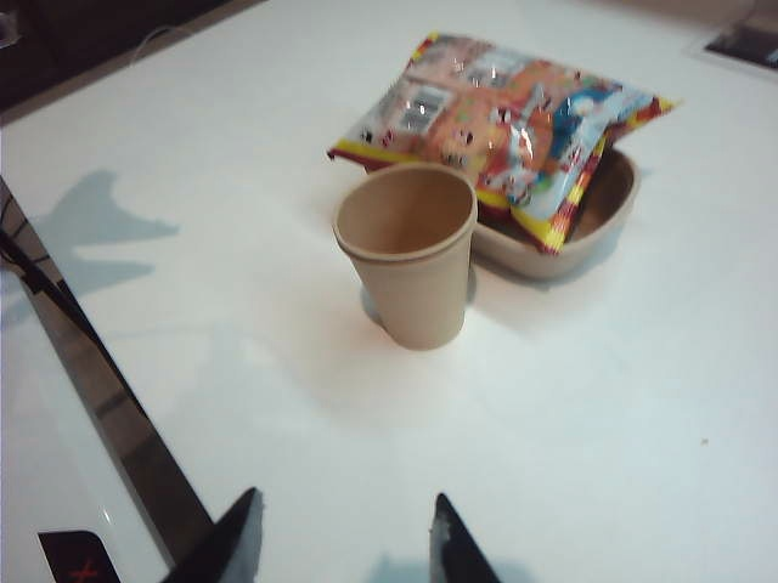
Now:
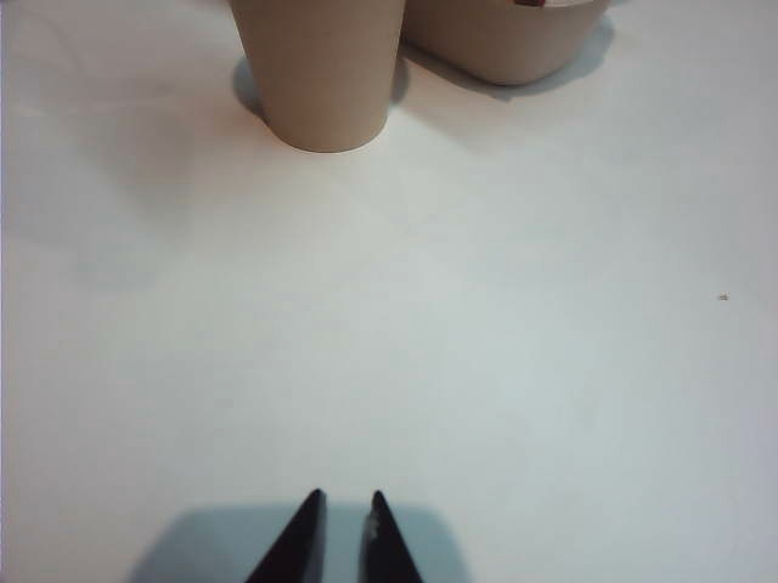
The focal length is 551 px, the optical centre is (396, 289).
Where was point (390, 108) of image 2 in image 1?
[466, 309]
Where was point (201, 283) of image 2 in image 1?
[362, 457]
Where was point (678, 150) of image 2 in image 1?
[674, 322]
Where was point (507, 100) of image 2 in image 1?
[547, 290]
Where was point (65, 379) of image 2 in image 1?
[298, 526]
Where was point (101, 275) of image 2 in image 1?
[305, 455]
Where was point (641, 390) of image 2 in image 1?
[643, 519]
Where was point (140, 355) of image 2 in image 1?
[336, 509]
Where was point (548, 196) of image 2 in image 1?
[579, 371]
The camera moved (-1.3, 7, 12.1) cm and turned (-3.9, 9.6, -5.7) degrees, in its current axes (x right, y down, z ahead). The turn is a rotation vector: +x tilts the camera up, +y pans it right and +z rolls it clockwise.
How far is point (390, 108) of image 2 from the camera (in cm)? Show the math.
In image 1: (466, 309)
Lens distortion: small
With the camera's turn undone = (466, 309) rotated by (3.9, -9.6, 5.7) degrees = (373, 274)
Parallax in y = 274 - 108 = 166 px
Pixels from centre = 274 - 289 = -15 px
Depth = (focal length * move down - pixels from centre * move ahead) / parallax = (551 * 7 - (-15) * 12.1) / 166 = (3857 - (-181.5)) / 166 = 4038.5 / 166 = 24.3 cm
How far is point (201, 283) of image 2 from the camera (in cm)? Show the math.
In image 1: (362, 457)
Lens distortion: small
With the camera's turn undone = (362, 457) rotated by (3.9, -9.6, 5.7) degrees = (254, 412)
Parallax in y = 412 - 283 = 129 px
Pixels from centre = 412 - 289 = 123 px
Depth = (focal length * move down - pixels from centre * move ahead) / parallax = (551 * 7 - 123 * 12.1) / 129 = (3857 - 1488.3) / 129 = 2368.7 / 129 = 18.4 cm
